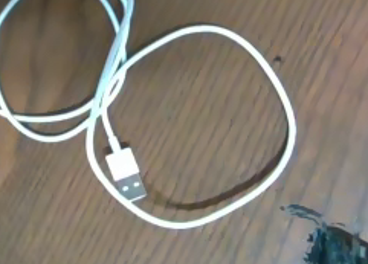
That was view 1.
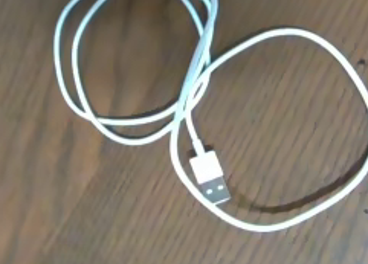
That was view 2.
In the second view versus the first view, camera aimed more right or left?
left

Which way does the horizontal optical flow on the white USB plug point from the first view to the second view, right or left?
right

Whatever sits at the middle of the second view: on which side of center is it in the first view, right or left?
left

